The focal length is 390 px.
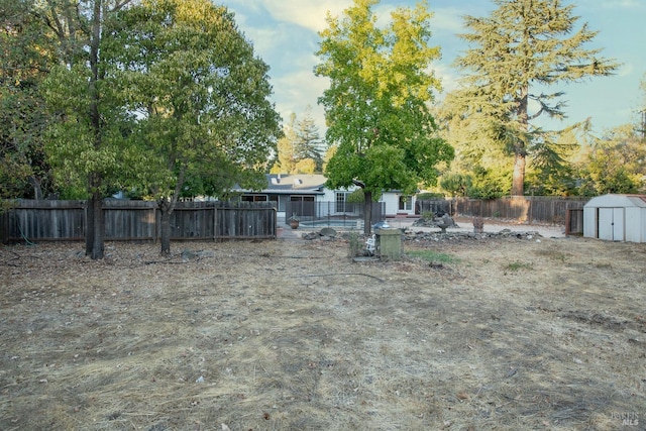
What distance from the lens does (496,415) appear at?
295cm

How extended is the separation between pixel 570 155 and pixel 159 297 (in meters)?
37.9

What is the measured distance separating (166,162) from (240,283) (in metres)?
4.26

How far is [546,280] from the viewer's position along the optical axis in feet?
26.9

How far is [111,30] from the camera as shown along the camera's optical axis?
9453 millimetres

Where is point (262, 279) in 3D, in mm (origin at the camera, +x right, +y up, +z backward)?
(-1232, -1305, -7961)

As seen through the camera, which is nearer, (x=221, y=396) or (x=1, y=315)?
(x=221, y=396)

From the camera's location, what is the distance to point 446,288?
288 inches

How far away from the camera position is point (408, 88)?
15.7 meters

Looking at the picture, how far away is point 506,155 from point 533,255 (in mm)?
22724

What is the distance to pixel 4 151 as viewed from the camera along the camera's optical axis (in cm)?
878

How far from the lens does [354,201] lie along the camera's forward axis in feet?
95.1

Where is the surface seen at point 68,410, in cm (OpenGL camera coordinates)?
(-192, -147, -293)

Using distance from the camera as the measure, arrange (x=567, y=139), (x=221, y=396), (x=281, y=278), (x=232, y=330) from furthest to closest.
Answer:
(x=567, y=139)
(x=281, y=278)
(x=232, y=330)
(x=221, y=396)

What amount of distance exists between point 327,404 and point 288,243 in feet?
37.4

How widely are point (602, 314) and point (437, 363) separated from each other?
3466 mm

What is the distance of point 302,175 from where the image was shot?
3747cm

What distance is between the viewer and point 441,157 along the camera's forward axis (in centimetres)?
1605

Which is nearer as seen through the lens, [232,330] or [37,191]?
[232,330]

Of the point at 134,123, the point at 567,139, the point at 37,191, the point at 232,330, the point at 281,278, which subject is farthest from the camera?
the point at 567,139

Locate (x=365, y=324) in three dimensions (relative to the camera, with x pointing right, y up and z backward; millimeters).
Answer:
(566, -1439, -5121)

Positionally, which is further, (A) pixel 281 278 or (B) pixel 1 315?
(A) pixel 281 278

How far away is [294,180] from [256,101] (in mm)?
24208
